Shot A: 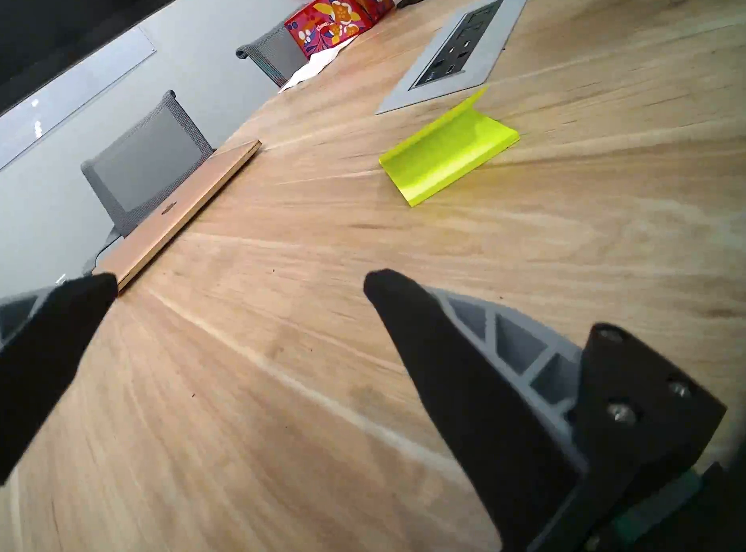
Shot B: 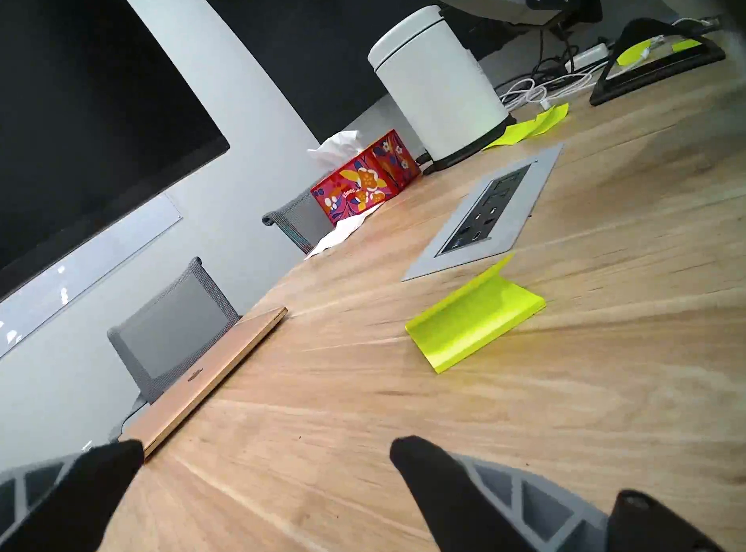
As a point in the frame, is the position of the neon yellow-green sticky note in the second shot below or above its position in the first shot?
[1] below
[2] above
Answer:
1
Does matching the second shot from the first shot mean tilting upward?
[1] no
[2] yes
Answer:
2
